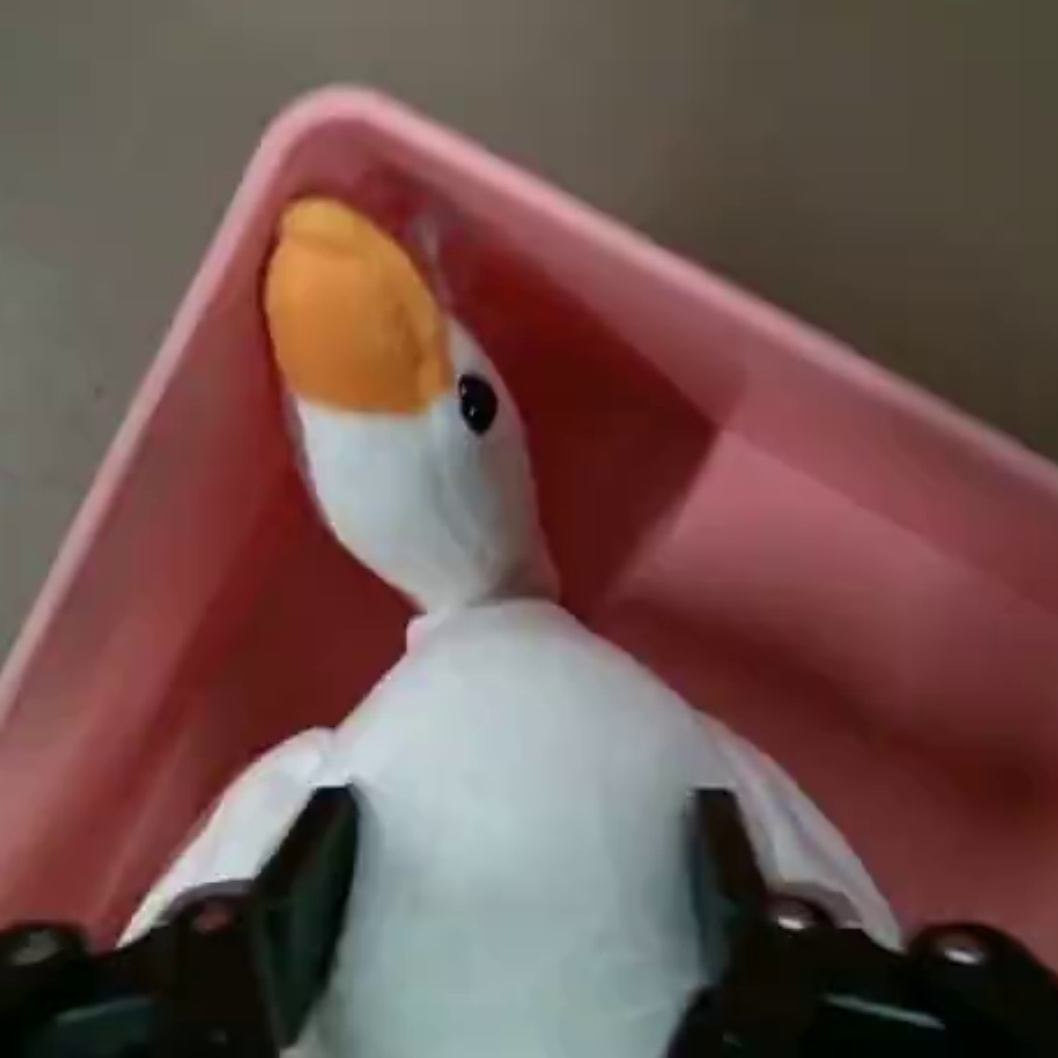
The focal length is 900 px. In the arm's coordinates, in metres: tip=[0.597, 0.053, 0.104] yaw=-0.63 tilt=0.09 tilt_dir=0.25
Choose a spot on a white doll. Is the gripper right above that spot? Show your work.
White doll: at (507, 874)
Spot straight below the gripper: (529, 820)
Offset right in the picture ≈ -0.003 m
Offset up in the picture ≈ 0.002 m
Picture right, in the arm's axes = (cos(yaw), sin(yaw)) = (cos(-0.63), sin(-0.63)) = (0.808, -0.589)
Picture up, in the arm's axes = (-sin(yaw), cos(yaw)) = (0.589, 0.808)
Move = offset right × picture right + offset up × picture up = -0.003 × (0.808, -0.589) + 0.002 × (0.589, 0.808) = (-0.001, 0.003) m
Goal = tip + move = (0.597, 0.053) + (-0.001, 0.003) = (0.596, 0.056) m
Length of the move = √((-0.001)² + 0.003²) = 0.003 m
Lined up (within 0.02 m)? 0.003 < 0.02, so yes
